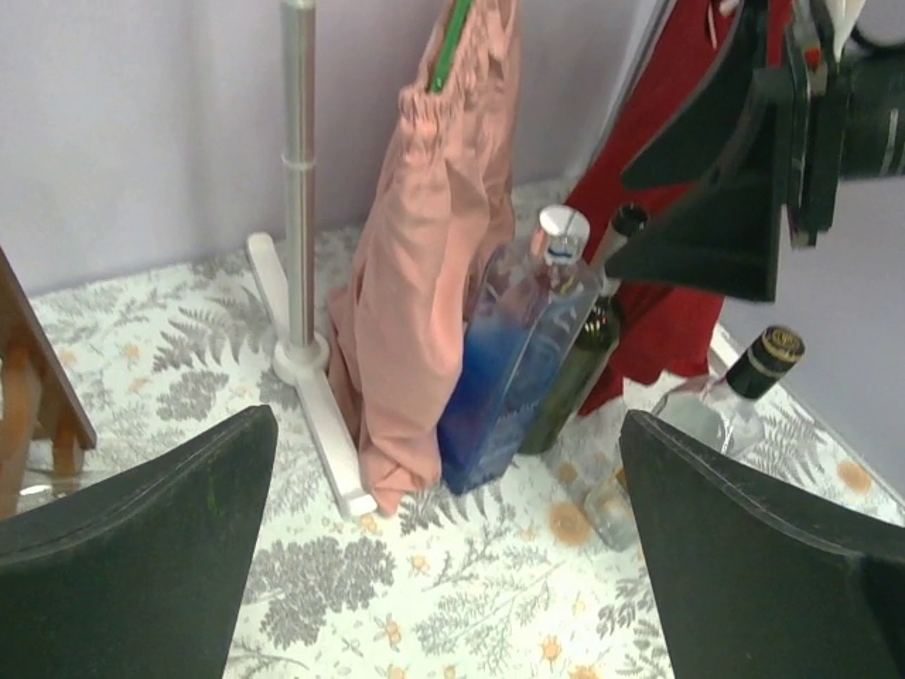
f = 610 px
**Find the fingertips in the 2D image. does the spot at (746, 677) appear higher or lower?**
Lower

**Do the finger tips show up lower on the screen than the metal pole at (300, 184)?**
Yes

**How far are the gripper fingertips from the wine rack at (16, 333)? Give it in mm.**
409 mm

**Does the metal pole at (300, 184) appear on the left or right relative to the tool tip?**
Left

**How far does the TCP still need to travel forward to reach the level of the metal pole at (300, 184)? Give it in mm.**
307 mm

